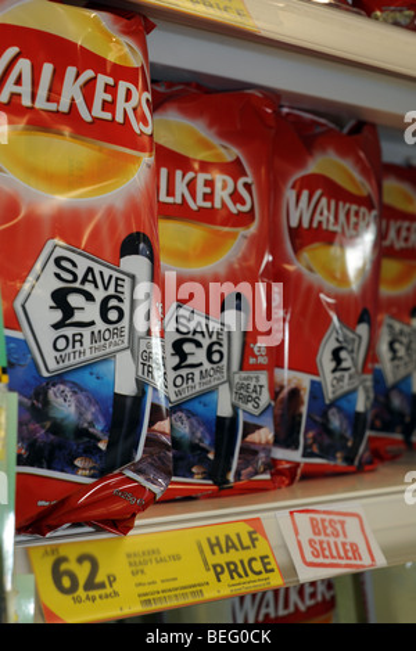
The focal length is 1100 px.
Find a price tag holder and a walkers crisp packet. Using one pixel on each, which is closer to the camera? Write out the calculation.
Price tag holder: at (151, 571), depth ≈ 66.6 cm
Walkers crisp packet: at (218, 287), depth ≈ 80.3 cm
Depths: 66.6 < 80.3
Closer to the camera: price tag holder
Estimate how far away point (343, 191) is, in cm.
89.1
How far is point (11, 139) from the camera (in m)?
0.675
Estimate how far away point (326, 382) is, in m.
0.876
